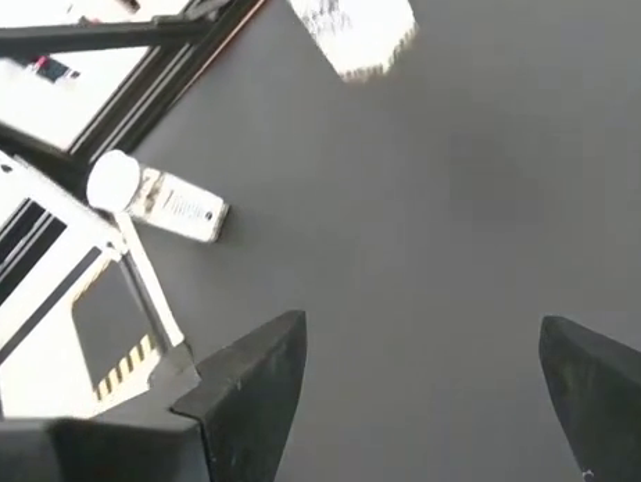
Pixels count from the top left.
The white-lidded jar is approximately 4 cm in width.
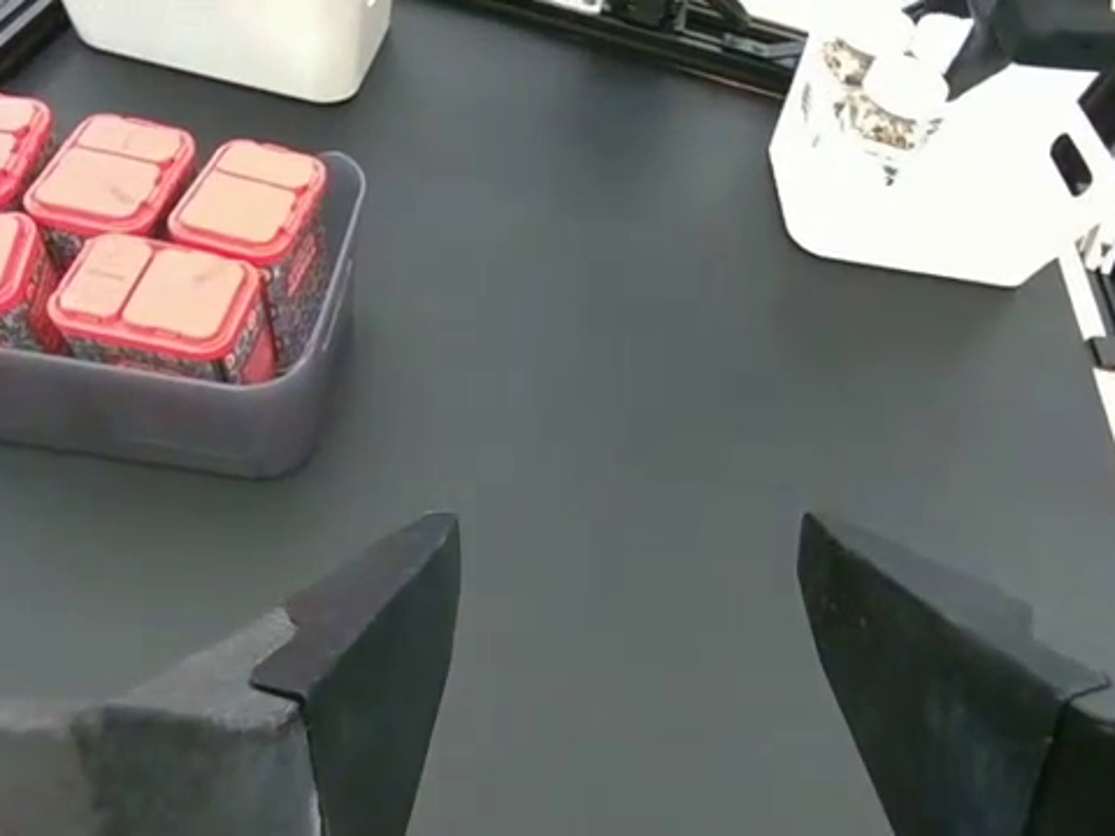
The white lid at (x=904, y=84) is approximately 5 cm in width.
